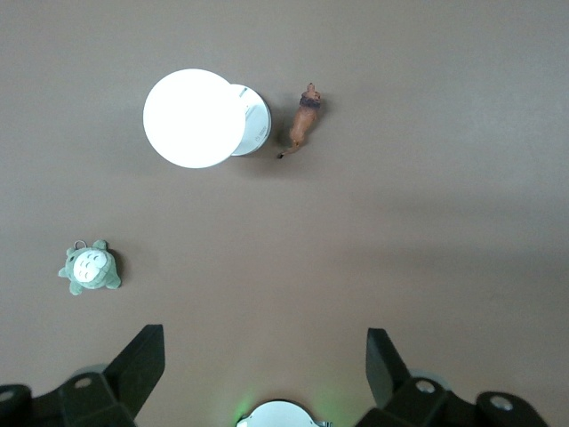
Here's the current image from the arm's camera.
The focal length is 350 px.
The straight-line distance between the reddish-brown lion statue located at [304, 124] and the spot at [485, 84] is 12.4 in.
The reddish-brown lion statue located at [304, 124] appears at a camera distance of 21.7 in.
Looking through the camera, the spot at [445, 60] is about 22.4 in away.
Between the spot at [485, 84] and the spot at [60, 398], the lens is nearest to the spot at [60, 398].
The camera sees the spot at [311, 252] at a depth of 25.6 in.
From the viewpoint of this photo, the spot at [140, 97] is 24.3 in away.
